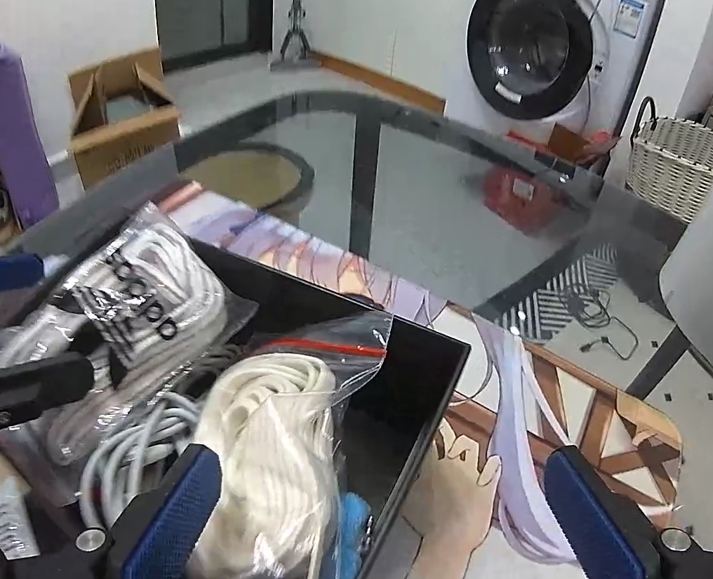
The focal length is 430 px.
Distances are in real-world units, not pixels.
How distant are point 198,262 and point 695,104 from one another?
139.5 centimetres

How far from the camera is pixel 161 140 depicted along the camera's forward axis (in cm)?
113.0

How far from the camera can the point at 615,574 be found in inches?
2.29

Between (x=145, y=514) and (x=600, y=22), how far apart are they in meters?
1.278

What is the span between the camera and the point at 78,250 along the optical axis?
6.81 inches

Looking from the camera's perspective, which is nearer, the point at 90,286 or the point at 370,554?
the point at 370,554

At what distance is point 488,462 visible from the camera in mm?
183

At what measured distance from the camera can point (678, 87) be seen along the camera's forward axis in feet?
2.613

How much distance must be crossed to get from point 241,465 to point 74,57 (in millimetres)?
1518

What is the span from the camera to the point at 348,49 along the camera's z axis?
6.132ft

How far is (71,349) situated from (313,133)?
0.466 m

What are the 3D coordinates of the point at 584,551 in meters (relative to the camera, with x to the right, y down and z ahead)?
(0.051, 0.058, 0.073)

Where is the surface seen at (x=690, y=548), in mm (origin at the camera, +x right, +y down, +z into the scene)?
(64, 48, 52)

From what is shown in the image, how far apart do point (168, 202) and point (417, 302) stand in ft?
0.725

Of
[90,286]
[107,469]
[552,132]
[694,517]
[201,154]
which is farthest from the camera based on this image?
[552,132]

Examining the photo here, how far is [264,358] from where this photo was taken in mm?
160

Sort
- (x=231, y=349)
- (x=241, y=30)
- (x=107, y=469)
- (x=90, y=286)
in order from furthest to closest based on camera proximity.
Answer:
(x=241, y=30) > (x=231, y=349) > (x=90, y=286) > (x=107, y=469)

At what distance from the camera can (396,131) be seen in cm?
53.4

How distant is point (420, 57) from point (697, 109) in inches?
41.88

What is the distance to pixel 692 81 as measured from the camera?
2.573ft

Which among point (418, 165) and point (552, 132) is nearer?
point (418, 165)

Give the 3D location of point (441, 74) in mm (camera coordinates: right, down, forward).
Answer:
(315, -844, 1507)

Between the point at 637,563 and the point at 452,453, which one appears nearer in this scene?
the point at 637,563
